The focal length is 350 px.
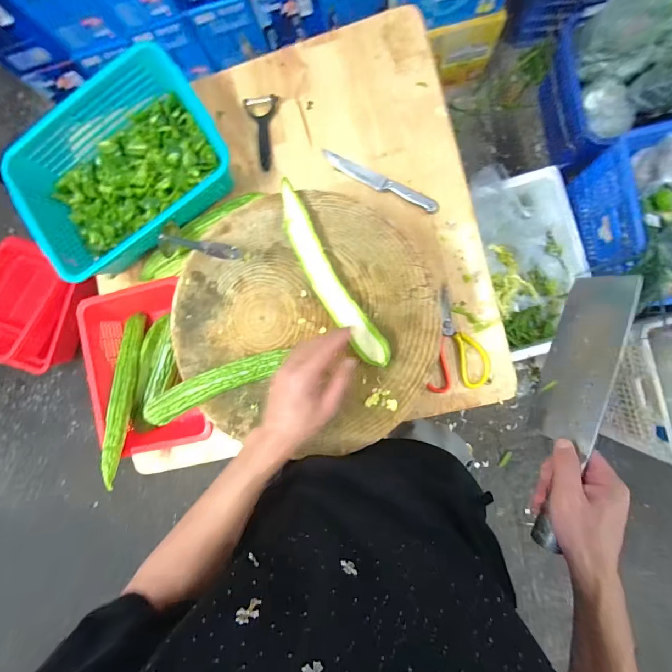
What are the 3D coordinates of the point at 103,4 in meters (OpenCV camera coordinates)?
(-0.743, -1.059, 1.121)

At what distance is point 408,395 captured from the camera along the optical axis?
516 millimetres

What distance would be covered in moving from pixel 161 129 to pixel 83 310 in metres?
0.388

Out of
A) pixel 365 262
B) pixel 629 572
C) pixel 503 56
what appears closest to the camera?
pixel 365 262

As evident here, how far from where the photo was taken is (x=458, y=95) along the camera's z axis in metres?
1.397

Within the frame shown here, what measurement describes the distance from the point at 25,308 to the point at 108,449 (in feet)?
4.437

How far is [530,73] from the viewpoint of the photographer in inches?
51.90

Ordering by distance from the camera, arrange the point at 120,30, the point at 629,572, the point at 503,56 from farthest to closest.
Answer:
the point at 629,572, the point at 503,56, the point at 120,30

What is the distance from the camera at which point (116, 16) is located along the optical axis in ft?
3.805

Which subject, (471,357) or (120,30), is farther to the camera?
(120,30)

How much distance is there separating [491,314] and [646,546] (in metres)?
1.575

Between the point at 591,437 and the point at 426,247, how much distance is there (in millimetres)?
406

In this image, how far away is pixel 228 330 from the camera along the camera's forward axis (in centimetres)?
56.7

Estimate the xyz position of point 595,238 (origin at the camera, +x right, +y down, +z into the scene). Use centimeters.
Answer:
(82.6, -31.3, 112.9)

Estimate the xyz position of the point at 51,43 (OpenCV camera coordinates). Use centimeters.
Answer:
(-96.7, -99.6, 119.4)

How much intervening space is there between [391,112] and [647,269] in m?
0.797

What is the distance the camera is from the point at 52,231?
2.261 ft

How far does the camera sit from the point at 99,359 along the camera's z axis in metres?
0.686

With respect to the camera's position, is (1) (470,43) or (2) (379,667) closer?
(2) (379,667)

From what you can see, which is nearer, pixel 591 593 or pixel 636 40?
pixel 591 593

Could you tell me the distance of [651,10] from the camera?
3.354 ft

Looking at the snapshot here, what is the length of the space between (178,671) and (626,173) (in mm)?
1329

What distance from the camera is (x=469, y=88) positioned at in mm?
1395
